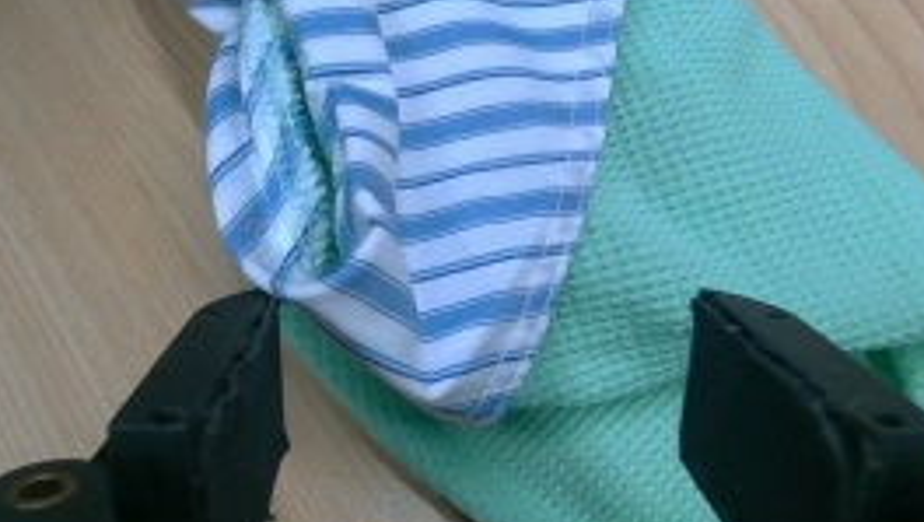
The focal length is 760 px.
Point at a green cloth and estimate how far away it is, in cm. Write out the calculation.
Pixel: (757, 201)
Endpoints: (469, 514), (860, 123)
Apparent size = √((860 − 469)² + (514 − 123)²) = 553 px
Actual size ≈ 10.6 cm
Distance from the camera = focal length × actual size / apparent size = 760 × 10.6 / 553 = 14.6 cm
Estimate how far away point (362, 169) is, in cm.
11.8
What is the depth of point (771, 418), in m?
0.08
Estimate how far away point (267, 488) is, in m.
0.09
